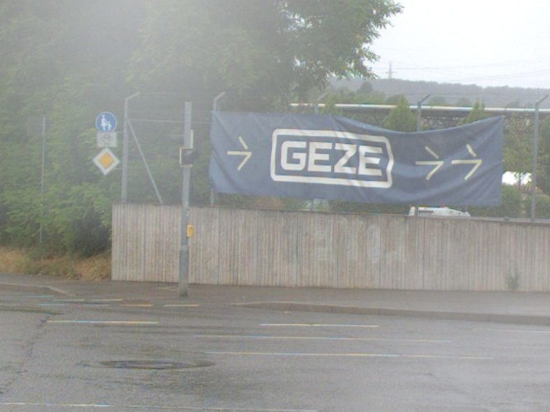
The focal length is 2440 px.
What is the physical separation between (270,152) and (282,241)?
1.66 meters

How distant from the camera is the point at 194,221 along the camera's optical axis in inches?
1810

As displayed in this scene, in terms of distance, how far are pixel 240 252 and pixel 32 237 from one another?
738 inches

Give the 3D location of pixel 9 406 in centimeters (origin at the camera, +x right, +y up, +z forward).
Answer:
(-203, -152, 1871)

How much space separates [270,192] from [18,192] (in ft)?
63.0

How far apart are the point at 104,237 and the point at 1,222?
13.0 meters

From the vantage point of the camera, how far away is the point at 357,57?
160 feet

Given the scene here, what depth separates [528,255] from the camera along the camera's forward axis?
4030 centimetres

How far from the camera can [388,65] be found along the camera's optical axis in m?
49.6

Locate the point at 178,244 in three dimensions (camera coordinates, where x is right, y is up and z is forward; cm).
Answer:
(-182, -72, 4627)

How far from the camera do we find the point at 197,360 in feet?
79.7

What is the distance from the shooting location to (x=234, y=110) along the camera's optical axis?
45.4m

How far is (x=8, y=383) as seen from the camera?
20918 mm

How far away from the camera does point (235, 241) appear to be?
45168 millimetres

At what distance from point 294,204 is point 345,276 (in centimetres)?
630

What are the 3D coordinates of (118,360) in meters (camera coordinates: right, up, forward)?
(-1.54, -1.52, 24.15)

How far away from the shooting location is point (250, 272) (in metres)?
44.9
